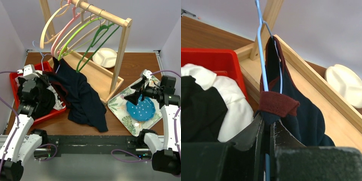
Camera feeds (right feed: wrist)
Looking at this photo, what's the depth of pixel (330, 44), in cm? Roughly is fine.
approx. 60 cm

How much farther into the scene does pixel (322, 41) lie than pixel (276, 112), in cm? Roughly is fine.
approx. 47 cm

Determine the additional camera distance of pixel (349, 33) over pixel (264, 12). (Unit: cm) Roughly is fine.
approx. 17 cm

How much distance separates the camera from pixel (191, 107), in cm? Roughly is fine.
approx. 26 cm

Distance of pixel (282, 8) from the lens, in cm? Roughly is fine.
approx. 51 cm

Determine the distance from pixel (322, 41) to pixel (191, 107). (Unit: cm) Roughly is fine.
approx. 53 cm

